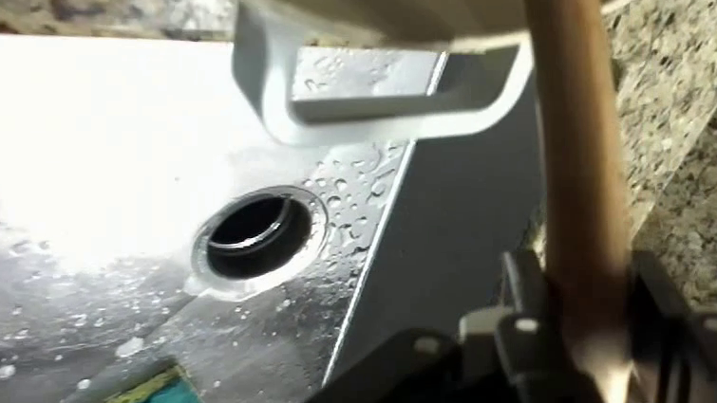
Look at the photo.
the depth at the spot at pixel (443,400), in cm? 11.5 centimetres
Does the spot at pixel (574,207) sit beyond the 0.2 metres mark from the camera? nope
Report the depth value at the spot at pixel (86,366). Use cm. 58.1 centimetres
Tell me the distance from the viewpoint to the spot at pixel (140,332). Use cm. 58.7 centimetres
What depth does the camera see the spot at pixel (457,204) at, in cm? 55.0 centimetres
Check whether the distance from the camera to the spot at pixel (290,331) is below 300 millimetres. nope
